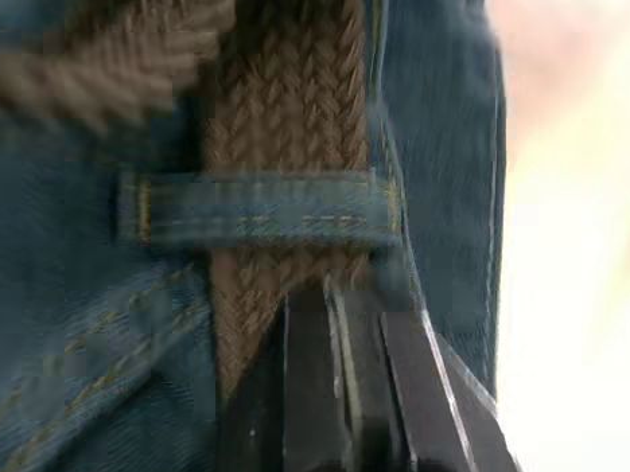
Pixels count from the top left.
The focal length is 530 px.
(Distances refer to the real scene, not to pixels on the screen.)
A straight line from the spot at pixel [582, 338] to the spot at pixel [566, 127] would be 2.5 inches long.
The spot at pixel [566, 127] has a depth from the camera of 6.2 inches.
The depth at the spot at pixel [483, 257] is 4.6 inches.
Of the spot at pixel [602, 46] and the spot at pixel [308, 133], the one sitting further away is the spot at pixel [602, 46].
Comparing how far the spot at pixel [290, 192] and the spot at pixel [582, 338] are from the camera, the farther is the spot at pixel [582, 338].
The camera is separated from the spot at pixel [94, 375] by 3.2 inches.
